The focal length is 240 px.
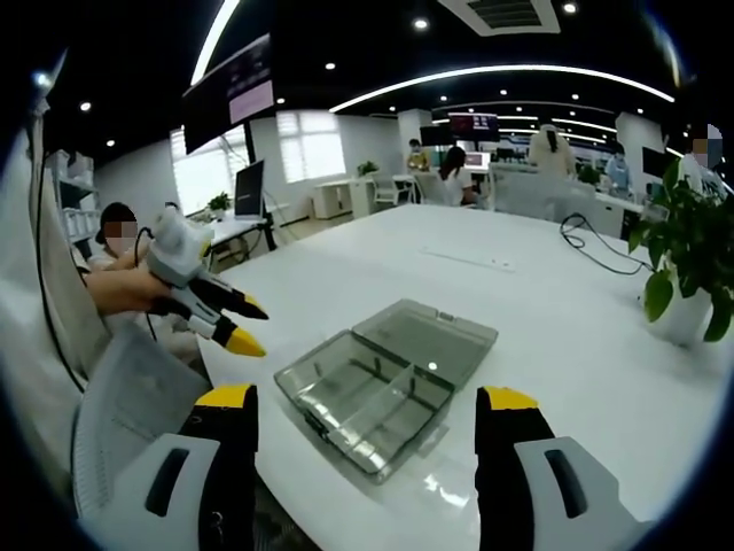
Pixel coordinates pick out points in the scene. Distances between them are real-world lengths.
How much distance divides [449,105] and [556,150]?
410.7 centimetres

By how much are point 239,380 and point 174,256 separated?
199mm

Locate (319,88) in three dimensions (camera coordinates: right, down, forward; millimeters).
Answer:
(-990, -3923, 3759)

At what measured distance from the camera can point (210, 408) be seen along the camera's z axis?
0.10 m

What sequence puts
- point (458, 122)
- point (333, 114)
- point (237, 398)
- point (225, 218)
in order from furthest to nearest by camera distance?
point (333, 114), point (225, 218), point (458, 122), point (237, 398)

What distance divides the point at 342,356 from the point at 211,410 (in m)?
0.22

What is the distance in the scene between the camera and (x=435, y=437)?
0.536 ft

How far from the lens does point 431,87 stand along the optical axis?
3.83 metres

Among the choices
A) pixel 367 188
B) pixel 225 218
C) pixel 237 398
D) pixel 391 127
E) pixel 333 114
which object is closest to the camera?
pixel 237 398

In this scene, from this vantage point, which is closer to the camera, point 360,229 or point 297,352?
point 297,352

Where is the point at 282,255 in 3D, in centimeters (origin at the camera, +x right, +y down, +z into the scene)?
(-28.7, -8.5, 78.2)

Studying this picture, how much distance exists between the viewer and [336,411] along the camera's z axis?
9.62 inches

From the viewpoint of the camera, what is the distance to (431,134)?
3.19 metres

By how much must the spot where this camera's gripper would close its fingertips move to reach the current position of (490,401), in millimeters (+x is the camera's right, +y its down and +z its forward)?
(67, 8, -11)

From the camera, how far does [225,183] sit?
372.7cm

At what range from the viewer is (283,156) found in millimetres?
4321

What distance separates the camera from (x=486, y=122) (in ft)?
6.79

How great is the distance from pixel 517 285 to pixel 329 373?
39.1 centimetres

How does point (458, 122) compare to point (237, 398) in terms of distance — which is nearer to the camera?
point (237, 398)

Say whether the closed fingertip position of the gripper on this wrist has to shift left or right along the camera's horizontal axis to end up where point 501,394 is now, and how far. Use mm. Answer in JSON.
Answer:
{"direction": "right", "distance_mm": 77}

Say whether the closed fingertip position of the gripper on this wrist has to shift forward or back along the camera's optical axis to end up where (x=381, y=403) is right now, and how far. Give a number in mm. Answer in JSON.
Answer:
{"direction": "forward", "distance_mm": 118}

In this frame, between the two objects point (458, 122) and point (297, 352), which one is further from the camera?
point (458, 122)

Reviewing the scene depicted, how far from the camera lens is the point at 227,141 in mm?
3423

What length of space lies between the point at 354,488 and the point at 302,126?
222.55 inches

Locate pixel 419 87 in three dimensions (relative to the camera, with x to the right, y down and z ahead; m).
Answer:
(1.094, -4.094, 3.873)

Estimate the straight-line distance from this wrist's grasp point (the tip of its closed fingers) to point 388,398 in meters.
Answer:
0.14

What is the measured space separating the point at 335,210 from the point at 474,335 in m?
4.71
